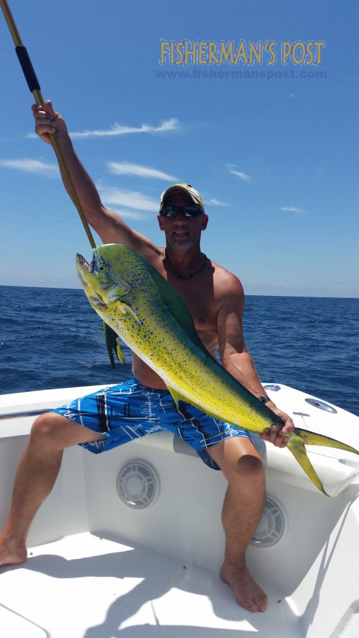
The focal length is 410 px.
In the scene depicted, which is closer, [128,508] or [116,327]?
[116,327]

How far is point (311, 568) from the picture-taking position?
2.25 meters

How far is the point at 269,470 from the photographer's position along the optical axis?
2363mm

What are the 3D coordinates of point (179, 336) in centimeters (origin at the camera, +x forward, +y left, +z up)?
(165, 0, -7)

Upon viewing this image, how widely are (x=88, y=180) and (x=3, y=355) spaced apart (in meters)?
10.7

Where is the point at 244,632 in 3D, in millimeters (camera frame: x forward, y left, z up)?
(2059, -328, -1580)

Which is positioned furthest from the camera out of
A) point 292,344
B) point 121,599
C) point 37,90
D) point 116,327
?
point 292,344

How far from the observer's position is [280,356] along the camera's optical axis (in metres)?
14.4

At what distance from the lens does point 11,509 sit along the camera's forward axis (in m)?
2.39

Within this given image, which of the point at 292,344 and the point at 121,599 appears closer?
the point at 121,599

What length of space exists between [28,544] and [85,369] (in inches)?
320

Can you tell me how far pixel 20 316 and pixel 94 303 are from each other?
23.9 meters

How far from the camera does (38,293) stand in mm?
71875

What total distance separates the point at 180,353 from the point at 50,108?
141 cm

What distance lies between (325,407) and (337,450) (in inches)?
34.6

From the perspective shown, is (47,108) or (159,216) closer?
(47,108)

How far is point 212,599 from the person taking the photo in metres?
2.29

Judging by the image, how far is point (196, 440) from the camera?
7.72 ft

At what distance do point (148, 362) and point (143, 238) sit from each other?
1.39 meters

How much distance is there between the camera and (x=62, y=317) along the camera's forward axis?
25500 millimetres

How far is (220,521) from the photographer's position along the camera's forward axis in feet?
8.37

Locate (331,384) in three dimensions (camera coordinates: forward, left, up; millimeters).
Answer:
(10070, -3753, -1619)

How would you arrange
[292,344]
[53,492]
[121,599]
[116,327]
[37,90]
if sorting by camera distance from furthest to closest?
[292,344]
[53,492]
[121,599]
[37,90]
[116,327]
